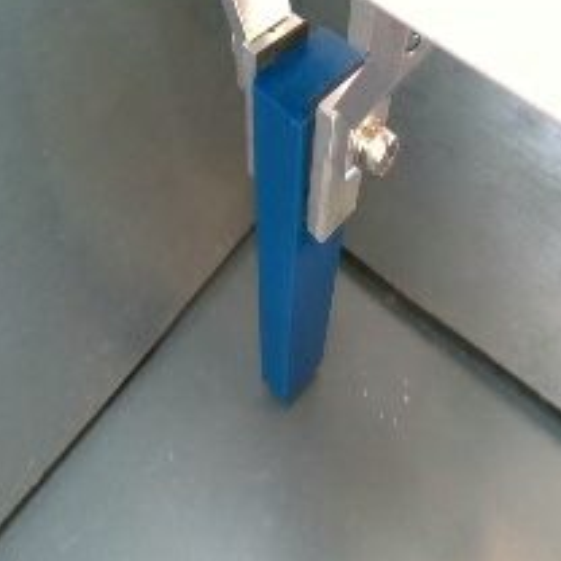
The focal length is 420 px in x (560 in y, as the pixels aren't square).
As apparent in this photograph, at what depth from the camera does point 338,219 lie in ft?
0.472

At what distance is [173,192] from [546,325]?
222mm

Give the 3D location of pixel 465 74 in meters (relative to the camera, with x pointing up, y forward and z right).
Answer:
(0.092, 0.248, 0.109)

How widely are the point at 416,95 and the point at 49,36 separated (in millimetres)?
212

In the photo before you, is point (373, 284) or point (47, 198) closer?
point (47, 198)

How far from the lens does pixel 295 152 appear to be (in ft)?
0.424

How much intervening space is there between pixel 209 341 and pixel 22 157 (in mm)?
127

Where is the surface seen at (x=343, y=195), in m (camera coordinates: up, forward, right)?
(0.021, 0.138, 0.021)

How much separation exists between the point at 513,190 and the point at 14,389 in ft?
0.921

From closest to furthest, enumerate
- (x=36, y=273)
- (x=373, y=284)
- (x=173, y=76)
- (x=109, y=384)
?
(x=36, y=273)
(x=109, y=384)
(x=173, y=76)
(x=373, y=284)

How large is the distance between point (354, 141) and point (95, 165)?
168mm

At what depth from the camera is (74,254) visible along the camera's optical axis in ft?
0.747

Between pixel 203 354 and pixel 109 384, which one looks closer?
pixel 109 384

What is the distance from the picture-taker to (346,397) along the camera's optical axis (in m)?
0.248

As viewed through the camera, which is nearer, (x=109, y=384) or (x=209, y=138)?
(x=109, y=384)

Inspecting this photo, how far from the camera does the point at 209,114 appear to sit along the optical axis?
0.274 meters

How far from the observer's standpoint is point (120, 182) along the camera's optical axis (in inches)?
9.50

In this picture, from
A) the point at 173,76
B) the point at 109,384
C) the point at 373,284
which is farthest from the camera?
the point at 373,284

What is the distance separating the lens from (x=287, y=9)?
0.439ft

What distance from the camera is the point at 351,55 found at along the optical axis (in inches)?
5.31

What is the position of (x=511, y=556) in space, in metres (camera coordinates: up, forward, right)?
(-0.102, 0.210, 0.114)

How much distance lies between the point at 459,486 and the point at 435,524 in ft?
0.069

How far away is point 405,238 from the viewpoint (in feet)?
0.869
